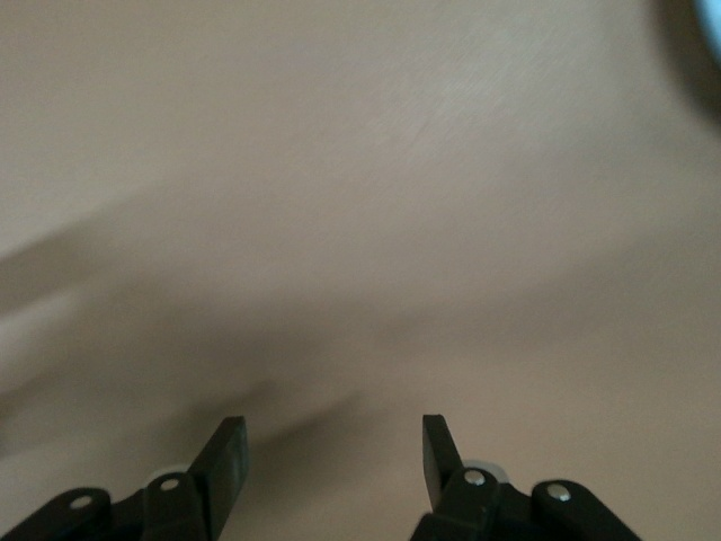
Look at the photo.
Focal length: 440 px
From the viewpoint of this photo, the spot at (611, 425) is 259 millimetres away.
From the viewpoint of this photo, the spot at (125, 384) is 255 millimetres away.
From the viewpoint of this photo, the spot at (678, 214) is 244 millimetres away.
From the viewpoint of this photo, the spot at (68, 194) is 241 millimetres away.
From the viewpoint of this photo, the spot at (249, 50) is 232 millimetres away.
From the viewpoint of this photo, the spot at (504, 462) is 262 millimetres away.
